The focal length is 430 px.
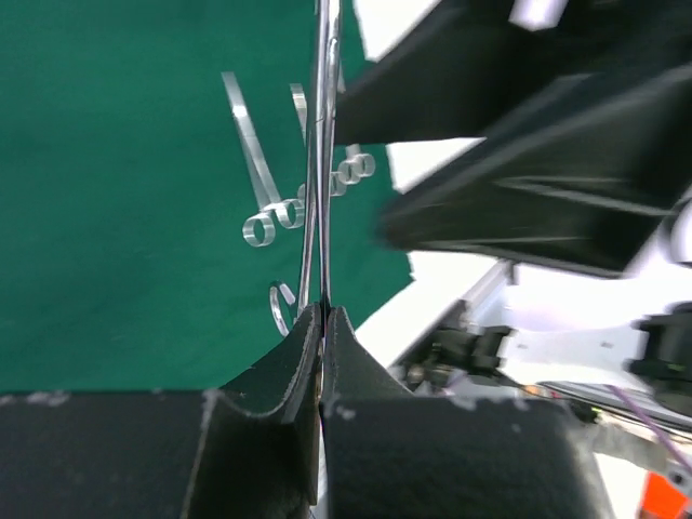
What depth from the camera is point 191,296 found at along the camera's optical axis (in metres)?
0.371

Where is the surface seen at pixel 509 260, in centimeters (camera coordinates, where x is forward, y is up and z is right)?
(13.2, 0.1, 5.2)

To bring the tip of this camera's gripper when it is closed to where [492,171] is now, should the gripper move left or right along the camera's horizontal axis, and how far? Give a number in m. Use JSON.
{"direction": "right", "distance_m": 0.045}

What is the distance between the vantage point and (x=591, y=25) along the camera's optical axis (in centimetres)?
13.9

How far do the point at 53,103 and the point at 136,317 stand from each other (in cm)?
16.3

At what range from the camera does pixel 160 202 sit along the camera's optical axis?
1.122 ft

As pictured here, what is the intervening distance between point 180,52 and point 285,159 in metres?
0.134

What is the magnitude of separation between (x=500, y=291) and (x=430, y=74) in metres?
0.789

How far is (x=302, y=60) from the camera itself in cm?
43.0

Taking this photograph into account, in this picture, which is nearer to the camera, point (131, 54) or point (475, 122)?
point (475, 122)

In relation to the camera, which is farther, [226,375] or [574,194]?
[226,375]

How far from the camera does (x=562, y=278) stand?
84.6 centimetres

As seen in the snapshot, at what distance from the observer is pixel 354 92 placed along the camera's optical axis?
0.161 m

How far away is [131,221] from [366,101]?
240 mm

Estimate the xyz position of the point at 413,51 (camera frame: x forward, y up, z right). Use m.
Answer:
(0.157, 0.079, 0.026)

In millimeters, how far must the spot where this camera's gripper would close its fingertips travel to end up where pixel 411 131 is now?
85

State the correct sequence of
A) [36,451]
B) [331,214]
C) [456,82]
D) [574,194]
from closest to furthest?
[36,451] < [574,194] < [456,82] < [331,214]

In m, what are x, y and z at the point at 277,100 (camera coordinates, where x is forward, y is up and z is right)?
(0.414, 0.160, -0.065)

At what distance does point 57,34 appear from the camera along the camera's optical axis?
279 millimetres

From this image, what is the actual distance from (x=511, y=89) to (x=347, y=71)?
34.0cm

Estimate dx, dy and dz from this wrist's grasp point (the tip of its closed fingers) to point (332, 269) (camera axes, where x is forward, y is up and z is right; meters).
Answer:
(0.347, 0.011, -0.008)

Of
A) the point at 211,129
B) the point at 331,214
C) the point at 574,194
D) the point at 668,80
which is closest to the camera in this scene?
the point at 668,80

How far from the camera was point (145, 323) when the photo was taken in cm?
34.4

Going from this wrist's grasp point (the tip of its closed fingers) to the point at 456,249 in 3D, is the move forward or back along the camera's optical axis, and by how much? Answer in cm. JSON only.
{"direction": "back", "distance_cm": 2.1}

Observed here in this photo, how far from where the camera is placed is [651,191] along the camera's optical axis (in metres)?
0.120

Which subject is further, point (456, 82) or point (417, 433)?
point (456, 82)

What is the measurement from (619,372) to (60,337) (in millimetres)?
507
